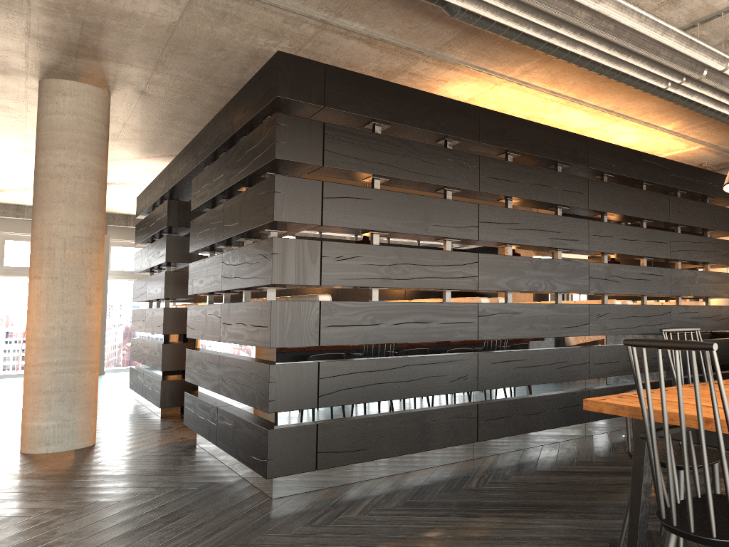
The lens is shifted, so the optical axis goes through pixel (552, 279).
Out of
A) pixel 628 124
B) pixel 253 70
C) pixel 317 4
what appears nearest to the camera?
pixel 317 4

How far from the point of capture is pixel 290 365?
3630mm

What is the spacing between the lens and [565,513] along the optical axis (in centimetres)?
329

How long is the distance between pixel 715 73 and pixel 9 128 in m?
7.23

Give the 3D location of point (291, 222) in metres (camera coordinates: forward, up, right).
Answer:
(3.67, 0.35, -1.62)

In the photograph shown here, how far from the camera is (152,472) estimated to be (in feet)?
13.8

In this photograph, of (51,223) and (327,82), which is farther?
(51,223)

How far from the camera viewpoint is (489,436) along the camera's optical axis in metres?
4.59

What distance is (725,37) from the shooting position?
428cm

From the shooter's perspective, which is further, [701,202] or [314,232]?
[314,232]

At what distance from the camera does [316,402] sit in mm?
3725

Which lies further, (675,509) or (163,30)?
(163,30)

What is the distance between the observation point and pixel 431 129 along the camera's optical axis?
4.37 m

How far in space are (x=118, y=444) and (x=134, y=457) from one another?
0.70m

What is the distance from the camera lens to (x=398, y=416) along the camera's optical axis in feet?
13.4

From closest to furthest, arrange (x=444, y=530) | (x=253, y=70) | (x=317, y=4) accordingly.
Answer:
(x=444, y=530)
(x=317, y=4)
(x=253, y=70)

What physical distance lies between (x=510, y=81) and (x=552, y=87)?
0.39 metres

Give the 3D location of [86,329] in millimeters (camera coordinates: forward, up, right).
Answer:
(5037, -425, -3961)

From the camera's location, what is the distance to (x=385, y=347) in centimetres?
411

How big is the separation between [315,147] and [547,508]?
265 centimetres

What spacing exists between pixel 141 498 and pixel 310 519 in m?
1.26

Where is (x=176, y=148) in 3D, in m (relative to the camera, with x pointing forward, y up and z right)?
(7.06, 1.56, -4.49)

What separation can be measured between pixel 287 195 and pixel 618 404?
263 centimetres
